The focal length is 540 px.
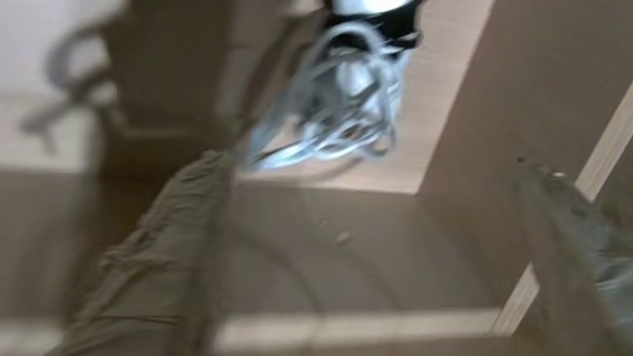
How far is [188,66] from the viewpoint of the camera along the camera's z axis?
0.302 meters

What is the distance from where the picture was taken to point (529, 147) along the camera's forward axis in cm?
29.7

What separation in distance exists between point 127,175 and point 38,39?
0.258 feet

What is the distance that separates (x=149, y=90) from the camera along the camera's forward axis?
0.986 ft

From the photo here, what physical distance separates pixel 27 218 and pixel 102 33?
0.331 feet

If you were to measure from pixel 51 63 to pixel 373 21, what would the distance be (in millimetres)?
166

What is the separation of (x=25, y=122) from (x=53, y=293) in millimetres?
114

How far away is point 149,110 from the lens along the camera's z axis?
29.7cm

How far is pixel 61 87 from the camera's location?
11.48 inches

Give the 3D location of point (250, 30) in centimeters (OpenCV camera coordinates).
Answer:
(-3.5, -8.0, 30.3)

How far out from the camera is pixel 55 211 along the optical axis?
0.254m

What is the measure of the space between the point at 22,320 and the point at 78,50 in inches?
5.42

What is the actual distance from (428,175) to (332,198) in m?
0.067

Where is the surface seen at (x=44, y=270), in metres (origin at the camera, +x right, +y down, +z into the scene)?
(-0.113, 0.039, 0.228)

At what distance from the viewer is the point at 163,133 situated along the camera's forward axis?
0.966 feet

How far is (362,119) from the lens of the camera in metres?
0.308

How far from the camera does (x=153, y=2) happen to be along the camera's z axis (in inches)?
11.11

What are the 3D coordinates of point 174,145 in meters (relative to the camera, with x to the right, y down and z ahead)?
(-0.076, -0.017, 0.296)
